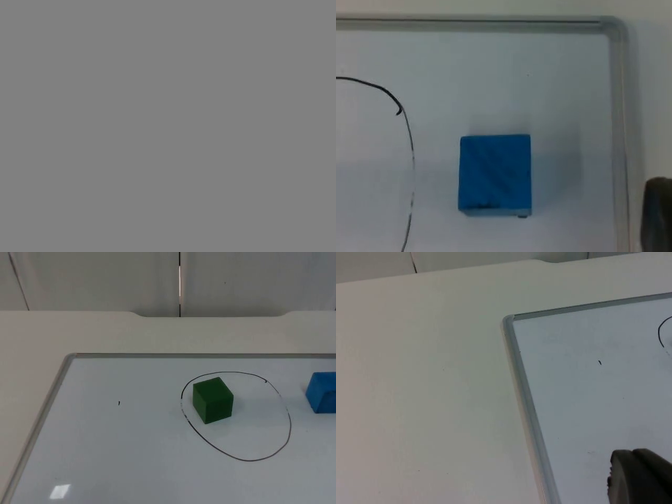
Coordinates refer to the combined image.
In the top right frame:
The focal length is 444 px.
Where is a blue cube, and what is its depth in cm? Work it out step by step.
Position in the image: (495, 174)
Edge pixels: (459, 176), (531, 176)
Size in pixels = 531 - 459 = 72 px
True size ≈ 4.9 cm
Depth = focal length * true size / size in pixels = 444 * 4.9 / 72 = 30.2 cm
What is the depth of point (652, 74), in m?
0.38
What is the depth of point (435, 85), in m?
0.39
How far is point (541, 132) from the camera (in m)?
0.36
